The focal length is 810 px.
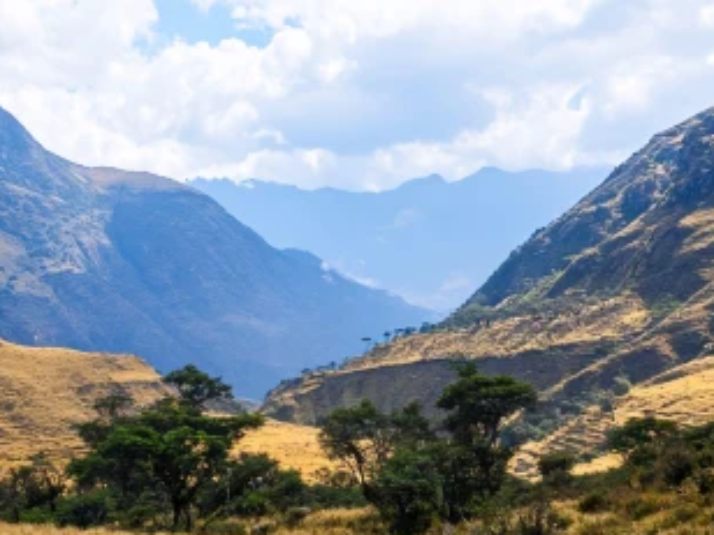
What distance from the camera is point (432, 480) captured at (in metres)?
36.2

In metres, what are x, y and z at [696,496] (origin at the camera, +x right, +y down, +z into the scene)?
(10.08, 7.04, 25.23)

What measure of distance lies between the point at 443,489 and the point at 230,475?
74.5 ft

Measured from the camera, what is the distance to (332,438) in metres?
49.3

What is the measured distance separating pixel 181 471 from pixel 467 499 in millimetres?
19754

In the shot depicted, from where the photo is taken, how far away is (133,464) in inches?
2067

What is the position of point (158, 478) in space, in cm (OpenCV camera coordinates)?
(-1316, 1395, 5107)

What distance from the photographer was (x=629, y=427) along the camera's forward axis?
51200 mm

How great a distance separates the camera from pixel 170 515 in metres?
49.8

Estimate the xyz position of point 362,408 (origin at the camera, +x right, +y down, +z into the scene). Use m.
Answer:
(0.15, 8.98, 50.33)

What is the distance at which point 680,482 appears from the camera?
28.1 meters

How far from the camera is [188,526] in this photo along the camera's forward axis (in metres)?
44.5

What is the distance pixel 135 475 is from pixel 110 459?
2.66m

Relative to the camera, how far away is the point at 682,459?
1151 inches

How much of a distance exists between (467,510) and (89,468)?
31.4 m

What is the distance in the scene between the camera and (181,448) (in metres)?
48.5
